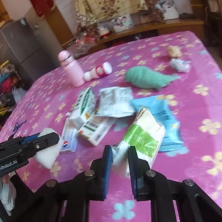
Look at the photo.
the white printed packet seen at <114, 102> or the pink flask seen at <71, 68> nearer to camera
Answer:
The white printed packet
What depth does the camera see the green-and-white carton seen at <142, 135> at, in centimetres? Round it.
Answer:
13cm
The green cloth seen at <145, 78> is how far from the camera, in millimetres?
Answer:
304mm
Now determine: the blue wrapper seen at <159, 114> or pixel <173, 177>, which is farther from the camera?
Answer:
The blue wrapper seen at <159, 114>
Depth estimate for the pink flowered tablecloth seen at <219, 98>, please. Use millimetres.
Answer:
203mm
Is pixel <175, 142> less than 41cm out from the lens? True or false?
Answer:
True
